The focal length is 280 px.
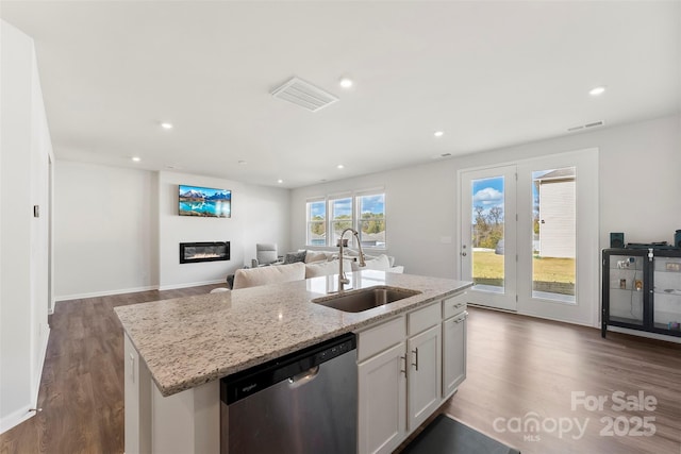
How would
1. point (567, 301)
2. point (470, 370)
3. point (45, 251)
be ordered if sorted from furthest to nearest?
point (567, 301)
point (45, 251)
point (470, 370)

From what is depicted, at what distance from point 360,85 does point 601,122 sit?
313 centimetres

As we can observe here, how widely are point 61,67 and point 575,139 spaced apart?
18.8ft

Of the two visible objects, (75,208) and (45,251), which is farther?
(75,208)

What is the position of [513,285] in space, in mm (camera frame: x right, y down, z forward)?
(2690, 911, 4387)

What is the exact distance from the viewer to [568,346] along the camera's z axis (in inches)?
124

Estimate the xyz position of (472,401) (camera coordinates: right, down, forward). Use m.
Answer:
(1.02, 1.34, 2.17)

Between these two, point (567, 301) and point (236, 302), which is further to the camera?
point (567, 301)

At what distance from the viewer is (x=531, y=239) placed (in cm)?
418

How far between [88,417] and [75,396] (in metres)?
0.43

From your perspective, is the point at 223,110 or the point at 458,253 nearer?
the point at 223,110

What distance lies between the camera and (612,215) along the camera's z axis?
360 centimetres

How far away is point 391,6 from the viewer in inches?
66.1

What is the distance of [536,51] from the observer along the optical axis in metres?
2.09

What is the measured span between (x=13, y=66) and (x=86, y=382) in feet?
8.41

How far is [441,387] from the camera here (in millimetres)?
1979

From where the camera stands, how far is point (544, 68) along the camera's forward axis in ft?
7.59

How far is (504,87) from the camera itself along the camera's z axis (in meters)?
2.62

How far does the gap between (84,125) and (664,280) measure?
7.07m

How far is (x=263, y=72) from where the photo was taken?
2.38 m

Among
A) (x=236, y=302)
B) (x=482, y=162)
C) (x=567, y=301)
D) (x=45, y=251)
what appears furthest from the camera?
(x=482, y=162)

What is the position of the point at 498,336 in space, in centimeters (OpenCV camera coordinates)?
(193, 134, 344)

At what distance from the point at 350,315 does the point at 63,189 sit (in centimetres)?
659
